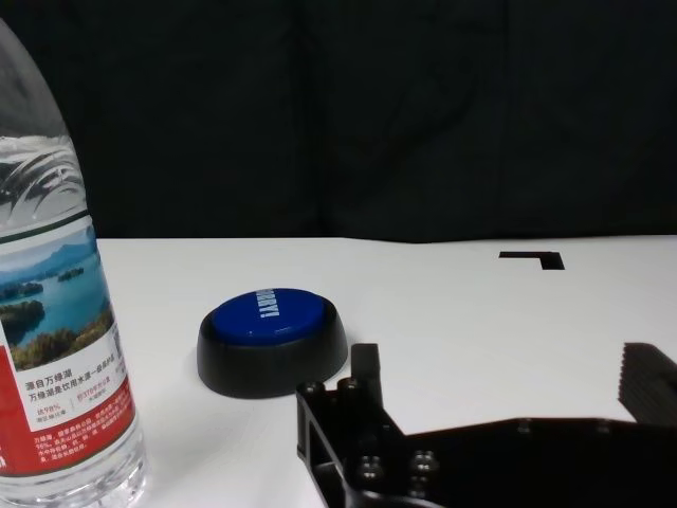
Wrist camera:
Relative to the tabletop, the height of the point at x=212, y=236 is 0.0 cm.
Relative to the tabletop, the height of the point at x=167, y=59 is 16.9 cm.
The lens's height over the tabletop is 18.0 cm.
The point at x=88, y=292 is 9.8 cm above the tabletop.
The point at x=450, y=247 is 0.0 cm above the tabletop.
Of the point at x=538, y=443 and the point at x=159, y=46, the point at x=159, y=46 is higher.
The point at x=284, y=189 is 4.6 cm above the tabletop.
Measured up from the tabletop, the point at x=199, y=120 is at 11.6 cm.
